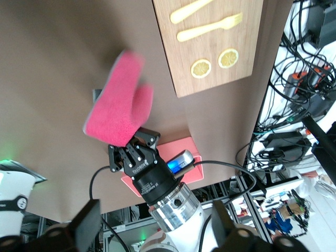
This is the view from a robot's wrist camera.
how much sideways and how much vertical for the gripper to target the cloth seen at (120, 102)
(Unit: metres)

Left by 0.068 meters and up by 0.089 meters.

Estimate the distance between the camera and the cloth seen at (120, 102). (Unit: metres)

Roughly 0.325 meters.

